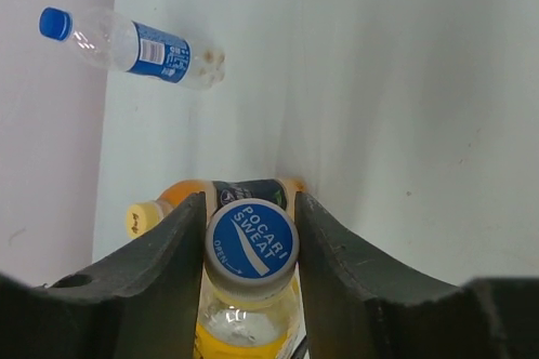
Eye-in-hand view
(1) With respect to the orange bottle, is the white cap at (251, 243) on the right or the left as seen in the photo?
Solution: Right.
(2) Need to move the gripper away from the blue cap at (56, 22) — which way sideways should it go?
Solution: Right.
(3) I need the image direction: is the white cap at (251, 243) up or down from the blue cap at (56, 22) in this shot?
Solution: Down.
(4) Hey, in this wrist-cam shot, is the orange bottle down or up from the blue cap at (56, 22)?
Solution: Down.
